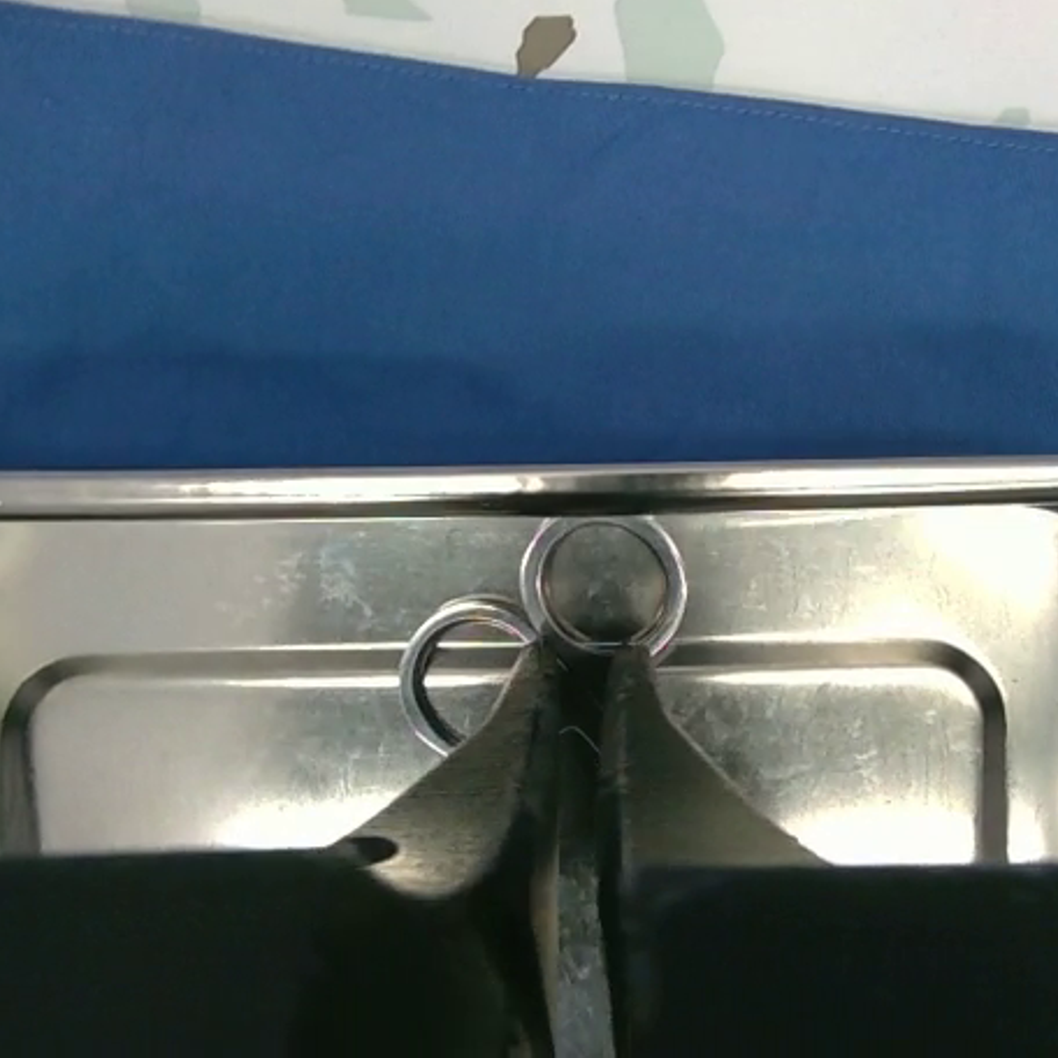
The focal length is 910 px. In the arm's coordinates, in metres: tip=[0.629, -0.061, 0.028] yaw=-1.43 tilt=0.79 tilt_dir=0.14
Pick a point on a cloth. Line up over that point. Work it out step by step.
Cloth: pixel (184, 247)
Going straight down, the gripper lands at: (596, 658)
Offset right in the picture ≈ -0.068 m
Offset up in the picture ≈ 0.067 m
Picture right, in the arm's axes = (cos(yaw), sin(yaw)) = (cos(-1.43), sin(-1.43)) = (0.140, -0.990)
Picture up, in the arm's axes = (-sin(yaw), cos(yaw)) = (0.990, 0.140)
Move = offset right * picture right + offset up * picture up = -0.068 * (0.140, -0.990) + 0.067 * (0.990, 0.140) = (0.057, 0.077) m
New position = tip + move = (0.629, -0.061) + (0.057, 0.077) = (0.686, 0.016) m
Distance to move = sqrt(0.057^2 + 0.077^2) = 0.096 m
Lined up already (within 0.02 m)? 0.096 >= 0.02, so no
